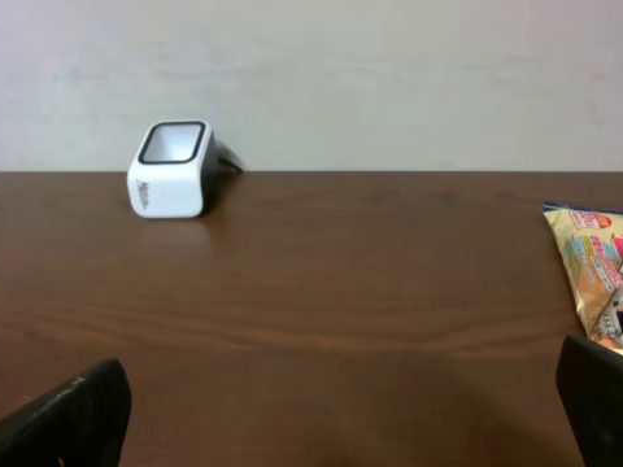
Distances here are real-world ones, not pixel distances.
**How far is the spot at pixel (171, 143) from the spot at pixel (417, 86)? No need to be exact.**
Around 32cm

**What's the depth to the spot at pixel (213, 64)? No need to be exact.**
Around 56cm

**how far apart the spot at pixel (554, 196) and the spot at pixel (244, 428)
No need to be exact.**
Around 45cm

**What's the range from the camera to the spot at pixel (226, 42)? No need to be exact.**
Around 55cm

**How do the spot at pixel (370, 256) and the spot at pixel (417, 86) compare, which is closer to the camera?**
The spot at pixel (370, 256)

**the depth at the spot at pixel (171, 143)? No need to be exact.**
Around 53cm

